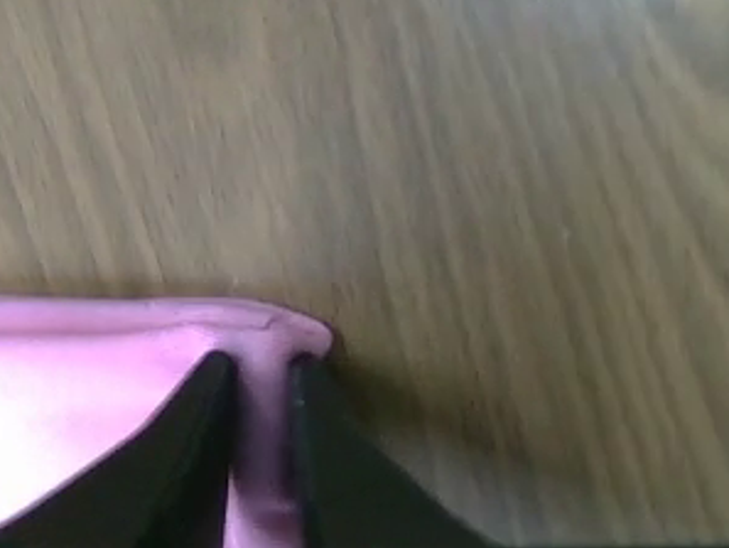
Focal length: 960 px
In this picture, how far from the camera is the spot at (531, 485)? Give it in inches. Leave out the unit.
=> 5.6
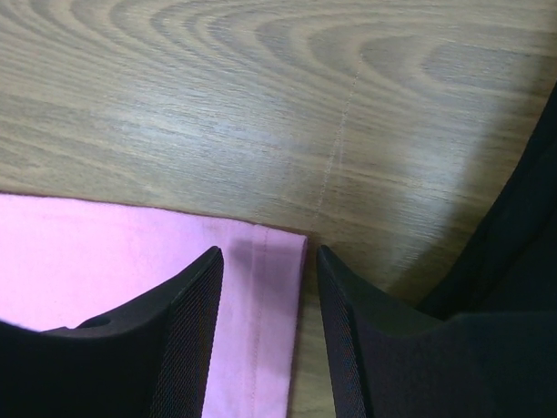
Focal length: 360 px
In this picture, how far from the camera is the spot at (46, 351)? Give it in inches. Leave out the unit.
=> 1.8
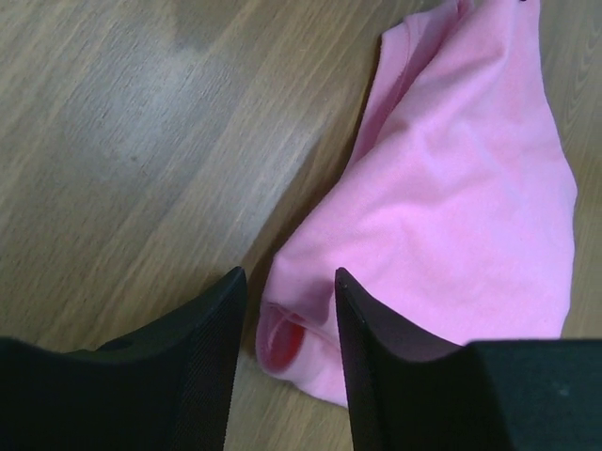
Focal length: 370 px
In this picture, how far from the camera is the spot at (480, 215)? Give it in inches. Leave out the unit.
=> 8.1
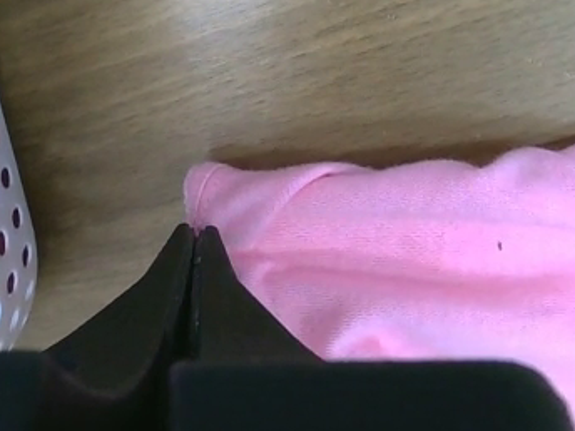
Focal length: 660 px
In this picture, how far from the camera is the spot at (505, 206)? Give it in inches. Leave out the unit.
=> 6.3
